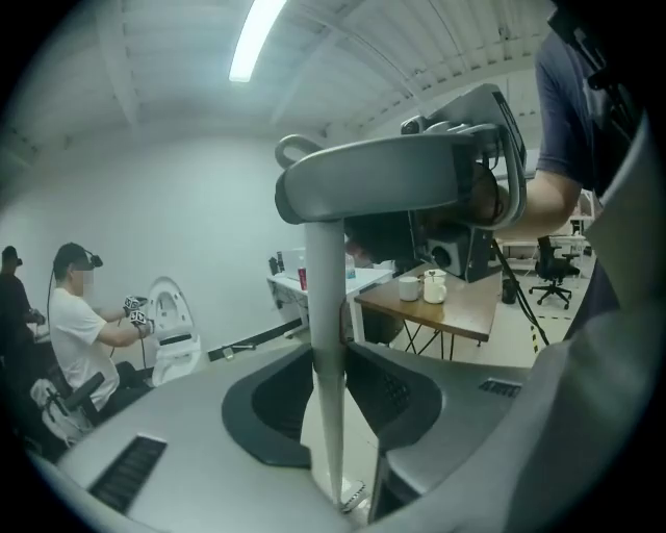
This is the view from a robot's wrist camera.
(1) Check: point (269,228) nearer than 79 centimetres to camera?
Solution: no
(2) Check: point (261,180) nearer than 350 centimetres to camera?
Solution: yes
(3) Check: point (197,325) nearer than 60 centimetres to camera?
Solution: no
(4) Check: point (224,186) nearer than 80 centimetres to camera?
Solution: no
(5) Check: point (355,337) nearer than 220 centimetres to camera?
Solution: yes
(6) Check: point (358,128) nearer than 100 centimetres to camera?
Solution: no
